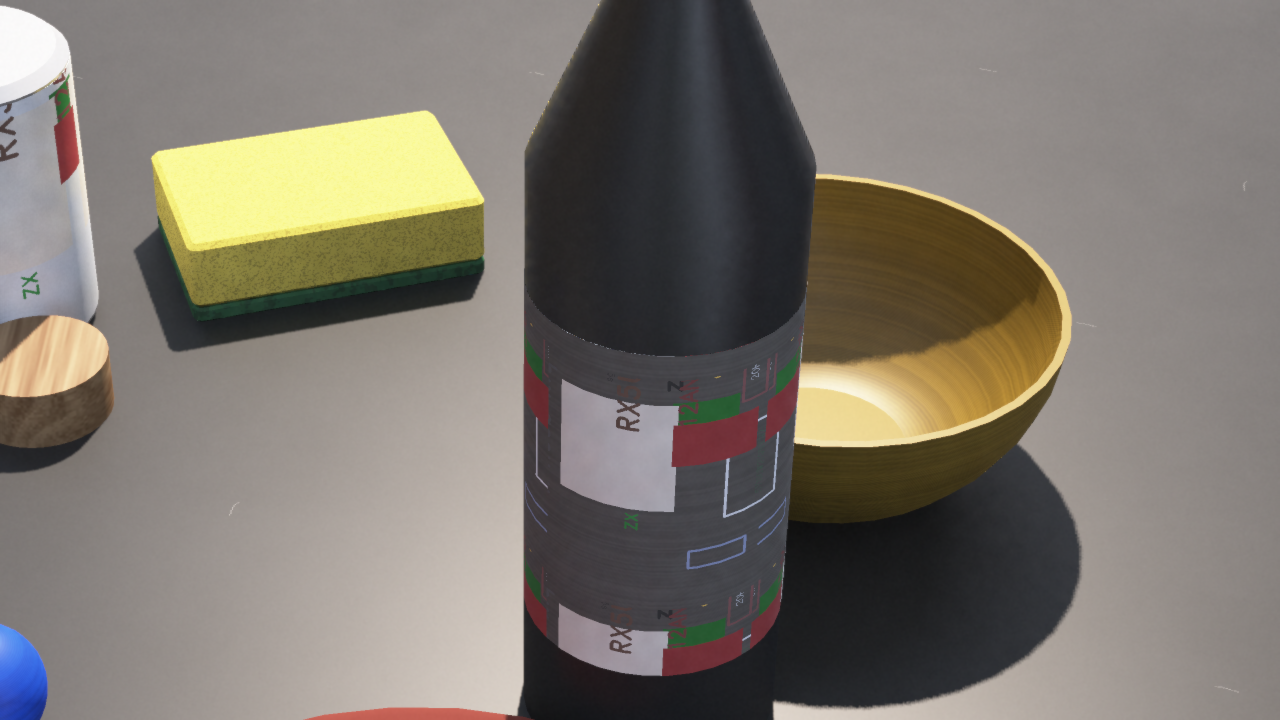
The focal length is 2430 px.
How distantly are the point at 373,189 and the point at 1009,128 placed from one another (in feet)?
0.933

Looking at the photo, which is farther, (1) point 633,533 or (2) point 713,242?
(1) point 633,533

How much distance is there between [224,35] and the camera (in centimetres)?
107.4

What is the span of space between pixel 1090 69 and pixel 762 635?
0.458m

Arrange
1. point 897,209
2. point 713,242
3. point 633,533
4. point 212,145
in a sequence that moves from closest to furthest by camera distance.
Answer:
point 713,242 → point 633,533 → point 897,209 → point 212,145

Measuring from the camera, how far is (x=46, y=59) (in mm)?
823

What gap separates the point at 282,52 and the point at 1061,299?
0.409 m

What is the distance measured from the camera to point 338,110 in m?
1.022

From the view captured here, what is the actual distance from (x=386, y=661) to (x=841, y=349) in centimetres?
21.8

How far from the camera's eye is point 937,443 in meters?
0.742

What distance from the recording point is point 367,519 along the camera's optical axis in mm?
800

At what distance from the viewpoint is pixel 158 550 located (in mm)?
784

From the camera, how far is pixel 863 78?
3.473 ft

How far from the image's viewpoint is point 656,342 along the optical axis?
61.8 cm

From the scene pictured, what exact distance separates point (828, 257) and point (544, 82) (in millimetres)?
221

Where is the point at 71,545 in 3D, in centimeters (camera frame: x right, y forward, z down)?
(-18.4, 78.5, 6.0)

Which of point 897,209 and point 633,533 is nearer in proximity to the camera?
point 633,533

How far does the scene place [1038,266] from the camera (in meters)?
0.822

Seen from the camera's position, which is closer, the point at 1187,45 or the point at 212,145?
the point at 212,145

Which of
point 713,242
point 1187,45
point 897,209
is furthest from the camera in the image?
point 1187,45

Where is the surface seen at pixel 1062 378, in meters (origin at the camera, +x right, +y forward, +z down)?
(0.153, 0.878, 0.007)

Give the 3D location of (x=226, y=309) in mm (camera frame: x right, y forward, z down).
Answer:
(-152, 891, -19)

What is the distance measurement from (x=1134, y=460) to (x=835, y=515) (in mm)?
131
